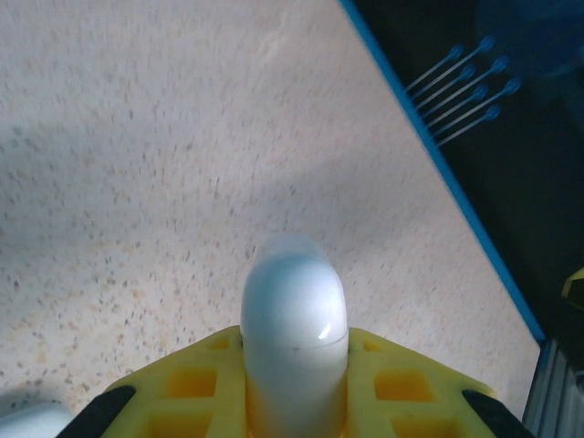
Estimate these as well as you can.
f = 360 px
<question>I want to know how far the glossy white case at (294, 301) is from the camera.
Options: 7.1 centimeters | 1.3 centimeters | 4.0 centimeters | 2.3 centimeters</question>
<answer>7.1 centimeters</answer>
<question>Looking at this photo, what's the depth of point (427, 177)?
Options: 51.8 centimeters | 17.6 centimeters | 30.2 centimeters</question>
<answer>51.8 centimeters</answer>
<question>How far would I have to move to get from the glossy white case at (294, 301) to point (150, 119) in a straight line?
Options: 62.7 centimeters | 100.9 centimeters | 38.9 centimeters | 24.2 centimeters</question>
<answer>24.2 centimeters</answer>
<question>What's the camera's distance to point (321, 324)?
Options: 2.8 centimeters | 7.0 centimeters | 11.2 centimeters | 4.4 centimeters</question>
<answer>7.0 centimeters</answer>
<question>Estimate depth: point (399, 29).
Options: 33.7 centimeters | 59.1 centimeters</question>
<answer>59.1 centimeters</answer>
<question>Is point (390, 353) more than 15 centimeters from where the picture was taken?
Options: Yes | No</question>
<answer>No</answer>
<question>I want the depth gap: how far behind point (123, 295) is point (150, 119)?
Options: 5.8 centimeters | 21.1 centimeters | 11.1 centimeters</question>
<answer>5.8 centimeters</answer>
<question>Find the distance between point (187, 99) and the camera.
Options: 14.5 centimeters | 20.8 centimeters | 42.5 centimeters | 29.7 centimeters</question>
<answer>29.7 centimeters</answer>
